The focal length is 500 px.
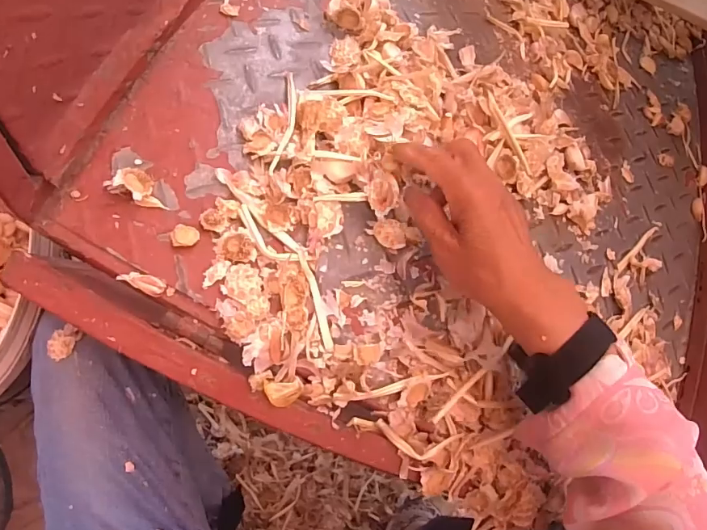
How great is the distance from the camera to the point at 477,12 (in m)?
0.488

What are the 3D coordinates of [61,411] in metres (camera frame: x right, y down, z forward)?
(-0.222, 0.121, 0.328)

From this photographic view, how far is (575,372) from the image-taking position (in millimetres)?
275

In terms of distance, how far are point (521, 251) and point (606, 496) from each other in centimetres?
16.6

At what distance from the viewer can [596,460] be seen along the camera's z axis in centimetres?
25.6

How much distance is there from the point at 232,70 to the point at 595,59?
428 mm

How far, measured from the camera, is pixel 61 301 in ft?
0.921

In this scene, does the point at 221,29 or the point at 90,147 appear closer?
the point at 90,147

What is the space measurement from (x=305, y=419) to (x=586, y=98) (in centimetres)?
45.3

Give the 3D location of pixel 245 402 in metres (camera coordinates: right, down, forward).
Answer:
(-0.069, 0.092, 0.316)

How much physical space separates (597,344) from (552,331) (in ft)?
0.107

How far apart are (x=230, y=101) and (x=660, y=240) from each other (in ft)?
1.551

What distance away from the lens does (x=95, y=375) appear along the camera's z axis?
345 mm

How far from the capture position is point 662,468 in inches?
8.95

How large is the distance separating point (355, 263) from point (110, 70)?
22.4cm

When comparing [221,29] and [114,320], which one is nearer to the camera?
[114,320]

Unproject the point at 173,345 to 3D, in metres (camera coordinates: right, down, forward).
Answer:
(-0.115, 0.054, 0.305)

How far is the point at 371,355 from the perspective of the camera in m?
0.341

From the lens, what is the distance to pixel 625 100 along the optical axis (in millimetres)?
521

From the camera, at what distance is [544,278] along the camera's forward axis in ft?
0.994
